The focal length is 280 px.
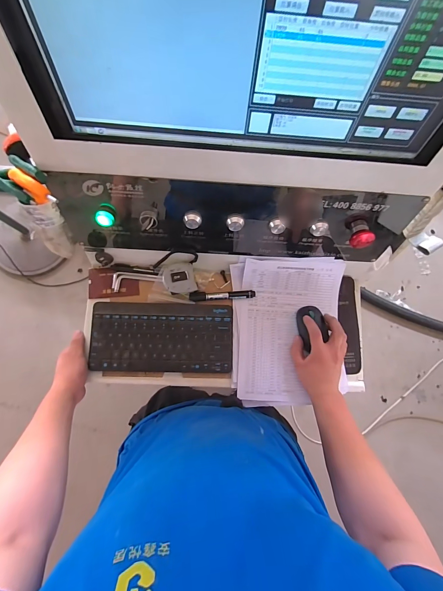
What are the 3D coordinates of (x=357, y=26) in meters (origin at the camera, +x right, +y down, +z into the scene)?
(0.134, -0.264, 0.272)

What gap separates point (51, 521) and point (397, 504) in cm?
46.3

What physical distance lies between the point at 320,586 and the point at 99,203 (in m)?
0.533

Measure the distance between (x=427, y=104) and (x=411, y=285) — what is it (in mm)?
1507

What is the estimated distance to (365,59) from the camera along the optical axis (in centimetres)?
29.6

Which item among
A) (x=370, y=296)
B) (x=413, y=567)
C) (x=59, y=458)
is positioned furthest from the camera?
(x=370, y=296)

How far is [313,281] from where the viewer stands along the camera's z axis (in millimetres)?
589

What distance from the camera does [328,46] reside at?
288 mm

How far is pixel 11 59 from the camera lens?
0.290 m

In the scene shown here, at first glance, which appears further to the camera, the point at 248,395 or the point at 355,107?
the point at 248,395

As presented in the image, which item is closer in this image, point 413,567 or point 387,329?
point 413,567

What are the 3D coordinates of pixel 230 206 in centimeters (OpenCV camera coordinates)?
(1.4, -14.5, 44.8)

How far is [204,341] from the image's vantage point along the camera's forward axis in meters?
0.562

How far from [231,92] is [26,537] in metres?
0.566

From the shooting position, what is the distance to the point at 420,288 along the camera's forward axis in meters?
1.585

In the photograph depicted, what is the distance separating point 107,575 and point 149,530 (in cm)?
4.0

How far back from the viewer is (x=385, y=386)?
4.894 feet

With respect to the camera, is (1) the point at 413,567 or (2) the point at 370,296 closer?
(1) the point at 413,567

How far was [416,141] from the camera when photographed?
37.5cm

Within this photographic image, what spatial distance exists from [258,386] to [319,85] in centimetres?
49.2

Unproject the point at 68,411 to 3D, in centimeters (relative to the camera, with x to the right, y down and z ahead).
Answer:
(-26.3, 19.9, 47.5)

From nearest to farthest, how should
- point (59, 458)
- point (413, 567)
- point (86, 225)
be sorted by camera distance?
point (413, 567), point (59, 458), point (86, 225)

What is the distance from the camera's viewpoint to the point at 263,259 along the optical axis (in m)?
0.557
